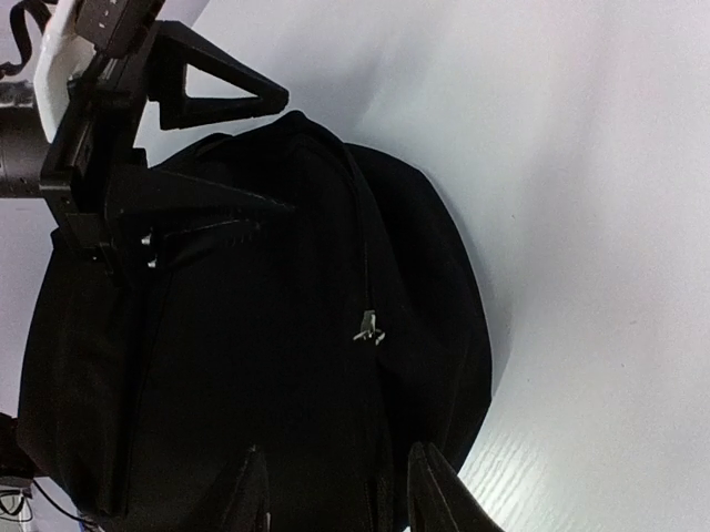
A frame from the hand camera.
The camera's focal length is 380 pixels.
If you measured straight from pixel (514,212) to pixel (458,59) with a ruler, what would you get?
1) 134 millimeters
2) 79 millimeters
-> 1
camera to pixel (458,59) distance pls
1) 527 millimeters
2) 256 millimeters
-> 2
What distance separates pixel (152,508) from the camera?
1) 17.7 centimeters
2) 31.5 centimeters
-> 1
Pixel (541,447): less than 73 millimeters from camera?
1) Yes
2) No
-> 2
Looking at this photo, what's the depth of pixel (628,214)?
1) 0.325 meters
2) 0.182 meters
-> 2
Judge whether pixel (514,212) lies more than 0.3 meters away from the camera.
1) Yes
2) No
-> 2
